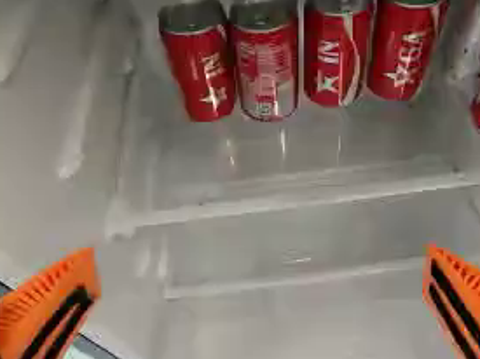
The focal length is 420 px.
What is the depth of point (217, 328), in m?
0.662
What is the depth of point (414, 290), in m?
0.659
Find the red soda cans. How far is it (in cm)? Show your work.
Position in the image: (337, 40)
Endpoints: (304, 42), (370, 42)
Size in the image = 370 - 304 = 66 px
Physical size ≈ 5.6 cm
Depth = focal length × physical size / size in the image = 420 × 5.6 / 66 = 35.6 cm
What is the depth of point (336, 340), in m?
0.638
